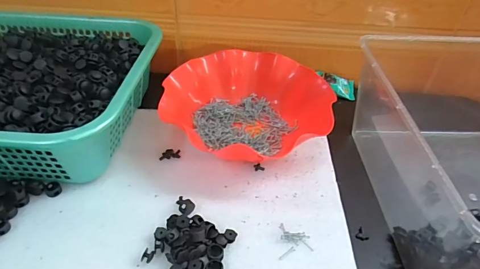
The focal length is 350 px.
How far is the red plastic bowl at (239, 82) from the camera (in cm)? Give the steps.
Opposite edges: (159, 100), (334, 120)
Actual size ≈ 25.6 cm
Apparent size = √((334 − 159)² + (120 − 100)²) = 176 px
Distance = focal length × actual size / apparent size = 350 × 25.6 / 176 = 50.9 cm
